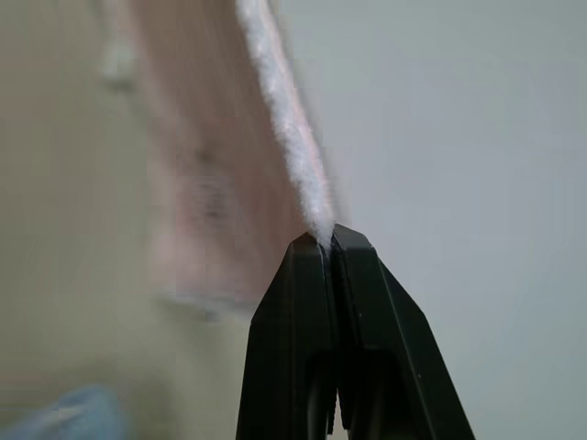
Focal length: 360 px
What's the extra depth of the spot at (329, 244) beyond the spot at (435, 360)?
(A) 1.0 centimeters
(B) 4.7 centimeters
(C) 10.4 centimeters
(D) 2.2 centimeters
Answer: D
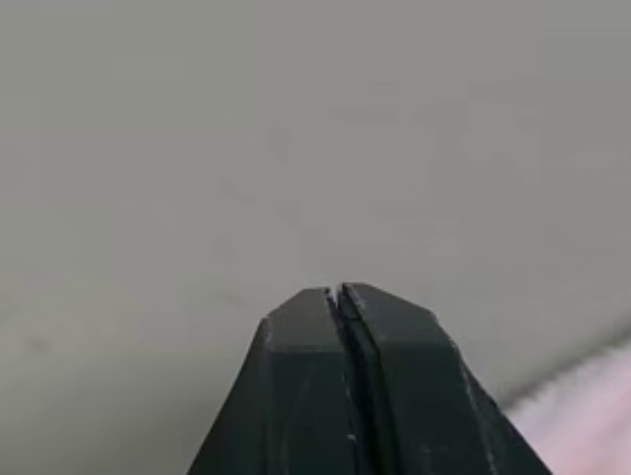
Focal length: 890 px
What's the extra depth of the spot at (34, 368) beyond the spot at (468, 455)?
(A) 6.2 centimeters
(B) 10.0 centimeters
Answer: B
